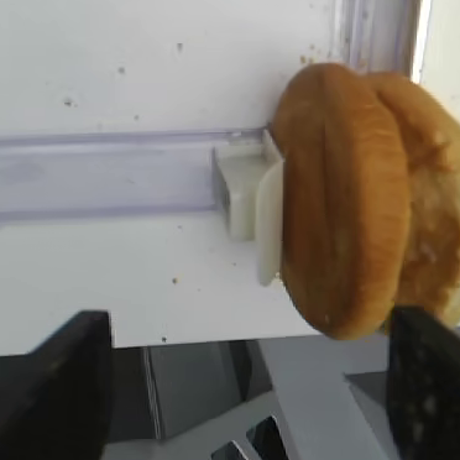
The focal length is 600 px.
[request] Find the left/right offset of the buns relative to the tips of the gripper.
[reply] Roughly 1.3 inches to the right for the buns.
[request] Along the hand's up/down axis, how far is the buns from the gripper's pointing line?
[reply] 0.7 inches up relative to the gripper axis.
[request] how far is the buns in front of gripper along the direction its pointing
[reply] Around 1.7 inches forward.
